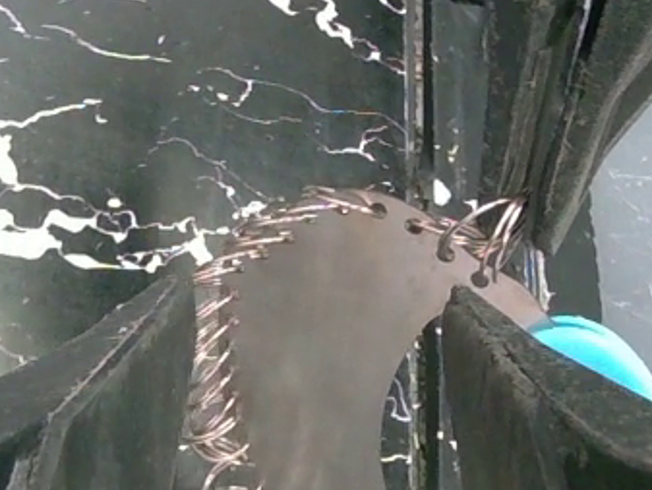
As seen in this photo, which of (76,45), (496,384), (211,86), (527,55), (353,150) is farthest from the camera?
(353,150)

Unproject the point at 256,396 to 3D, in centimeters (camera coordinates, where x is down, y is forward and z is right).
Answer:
(3.7, 18.9, -1.7)

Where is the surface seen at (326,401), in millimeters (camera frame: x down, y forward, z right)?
(38, 186, 0)

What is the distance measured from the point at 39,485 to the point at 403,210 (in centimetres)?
11.5

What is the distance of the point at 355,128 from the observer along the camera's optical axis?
0.372 metres

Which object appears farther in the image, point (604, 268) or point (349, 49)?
point (604, 268)

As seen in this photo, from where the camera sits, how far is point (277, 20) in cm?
36.4

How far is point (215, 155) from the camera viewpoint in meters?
0.327

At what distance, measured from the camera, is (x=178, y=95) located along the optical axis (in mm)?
324

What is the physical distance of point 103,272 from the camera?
28.8 cm

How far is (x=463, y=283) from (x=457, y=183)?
0.778 feet

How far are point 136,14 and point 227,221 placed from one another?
0.324ft

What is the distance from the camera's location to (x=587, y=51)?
0.148 m

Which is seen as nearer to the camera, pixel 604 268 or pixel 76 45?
pixel 76 45

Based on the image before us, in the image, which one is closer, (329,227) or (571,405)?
(571,405)

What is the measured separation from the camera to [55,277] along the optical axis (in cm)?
27.8

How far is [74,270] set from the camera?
0.282 metres

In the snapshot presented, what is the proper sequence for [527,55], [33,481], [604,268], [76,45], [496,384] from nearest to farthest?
[33,481] → [496,384] → [527,55] → [76,45] → [604,268]

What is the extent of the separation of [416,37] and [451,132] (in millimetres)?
56

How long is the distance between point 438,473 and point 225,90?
199 millimetres

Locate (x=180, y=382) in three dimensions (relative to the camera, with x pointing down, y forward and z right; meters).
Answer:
(0.024, 0.137, -0.026)

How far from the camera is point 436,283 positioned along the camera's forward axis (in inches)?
6.93

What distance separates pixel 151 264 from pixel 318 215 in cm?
13.8
